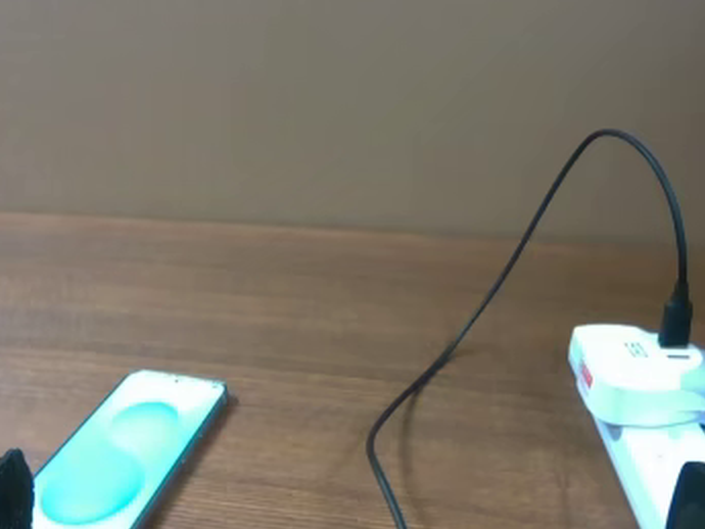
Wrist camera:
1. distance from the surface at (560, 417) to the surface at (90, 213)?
My estimate is 50.5 centimetres.
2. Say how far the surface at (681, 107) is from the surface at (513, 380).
I'd say 30.4 centimetres.
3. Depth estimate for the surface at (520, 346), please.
Somewhere near 46.7 centimetres.
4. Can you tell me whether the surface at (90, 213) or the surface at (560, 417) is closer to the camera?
The surface at (560, 417), it seems.
